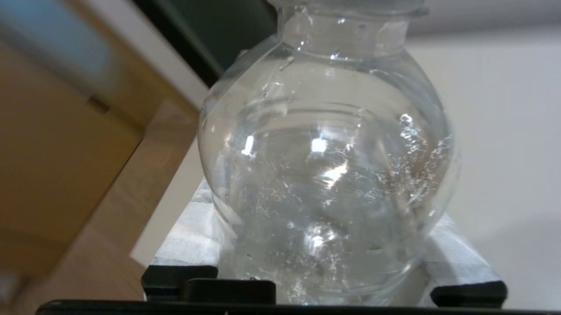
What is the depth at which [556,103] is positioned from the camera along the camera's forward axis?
10.35 inches

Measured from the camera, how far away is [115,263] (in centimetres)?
123.8

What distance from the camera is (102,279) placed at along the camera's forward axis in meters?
1.216

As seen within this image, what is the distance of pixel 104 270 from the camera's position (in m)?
1.242
